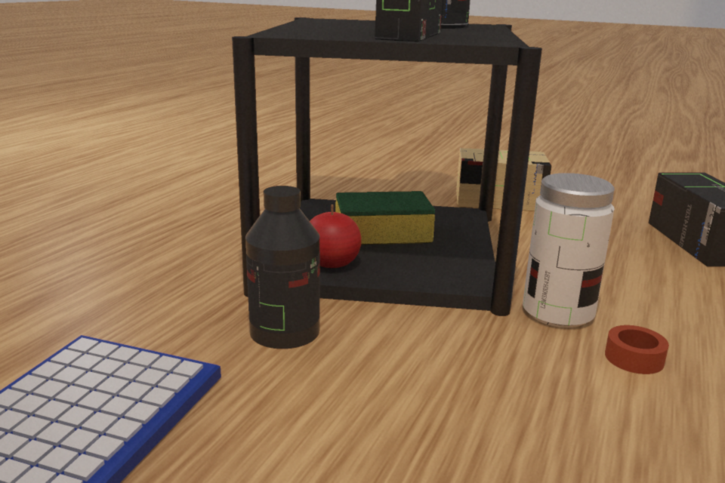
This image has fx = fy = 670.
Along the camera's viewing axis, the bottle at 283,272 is 538 mm out.
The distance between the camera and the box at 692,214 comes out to 775 mm.
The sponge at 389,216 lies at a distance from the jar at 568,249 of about 219 mm.
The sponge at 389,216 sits 735 mm from the camera.
